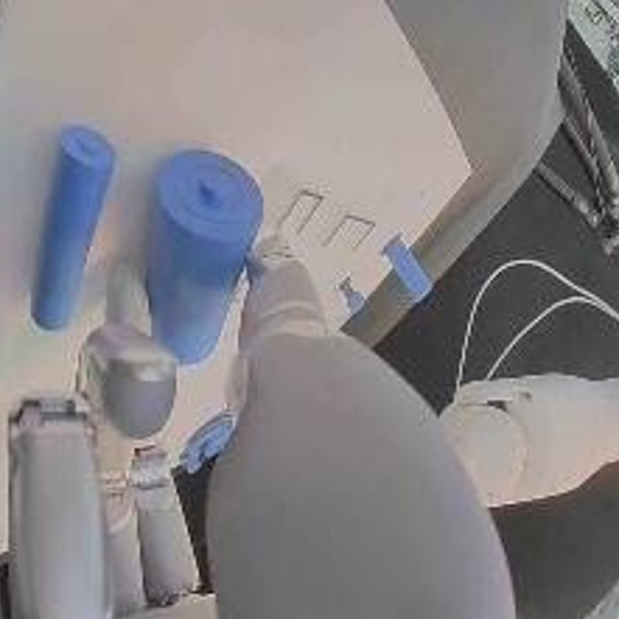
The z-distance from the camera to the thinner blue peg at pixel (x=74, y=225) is 78mm.
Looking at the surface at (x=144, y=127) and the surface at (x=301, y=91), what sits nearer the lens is the surface at (x=144, y=127).
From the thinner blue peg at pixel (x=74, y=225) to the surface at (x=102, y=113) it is 24mm.
